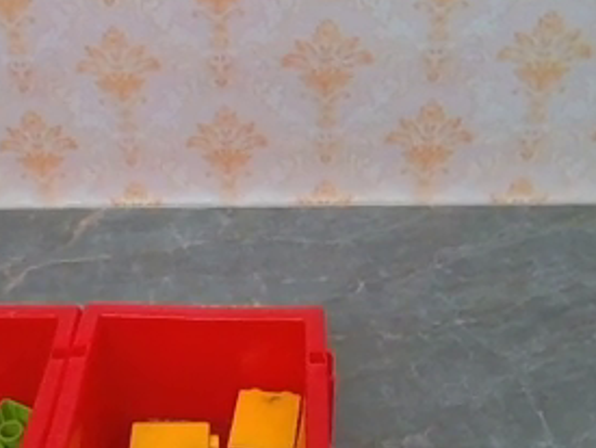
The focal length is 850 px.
<question>Compared to point (154, 375), how much farther from the lens is point (68, 7)?</question>
<answer>~13.7 centimeters</answer>
<question>From where this photo was taken, how far away is point (594, 154)?</question>
<answer>~62.9 centimeters</answer>
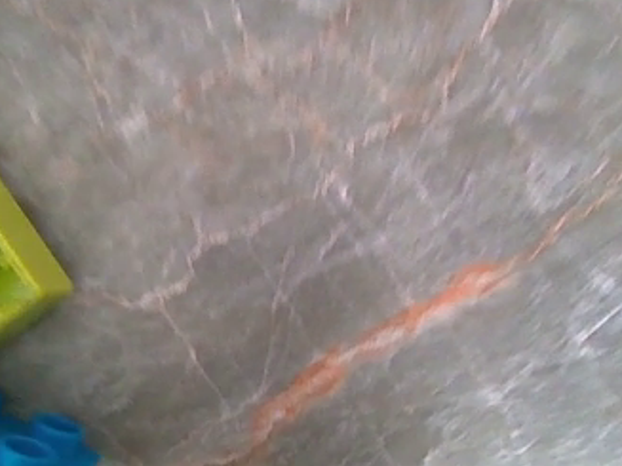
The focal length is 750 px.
<question>From where this photo was taken, how far away is point (229, 427)?</question>
<answer>~13.4 centimeters</answer>
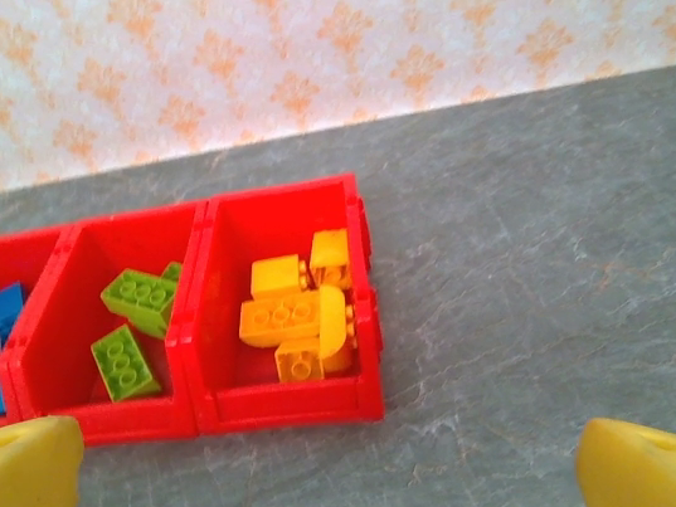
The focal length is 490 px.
<question>From where this photo was taken, how far away is point (298, 98)?</question>
<answer>~58.4 centimeters</answer>
